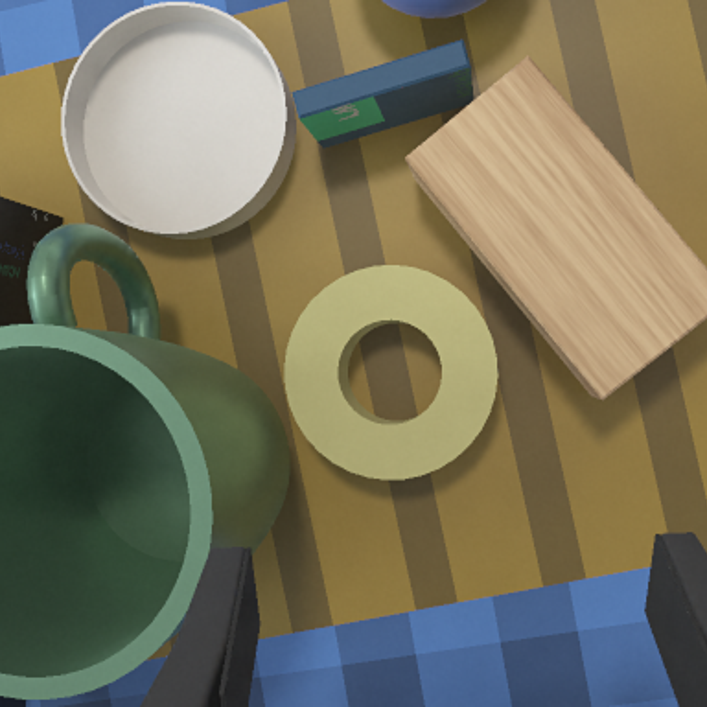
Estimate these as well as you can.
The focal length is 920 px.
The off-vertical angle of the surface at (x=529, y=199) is 90 deg.
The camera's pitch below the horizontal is 81 deg.
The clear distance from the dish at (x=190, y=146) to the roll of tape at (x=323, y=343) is 3.7 cm.
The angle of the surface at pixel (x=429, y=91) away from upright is 0 deg.
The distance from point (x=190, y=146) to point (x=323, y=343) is 8.3 cm.
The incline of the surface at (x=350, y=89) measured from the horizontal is 1 deg.
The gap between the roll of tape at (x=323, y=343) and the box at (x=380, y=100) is 4.4 cm.
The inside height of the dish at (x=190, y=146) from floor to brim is 1.3 cm.
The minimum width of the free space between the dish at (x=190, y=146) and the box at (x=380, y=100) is 0.7 cm.
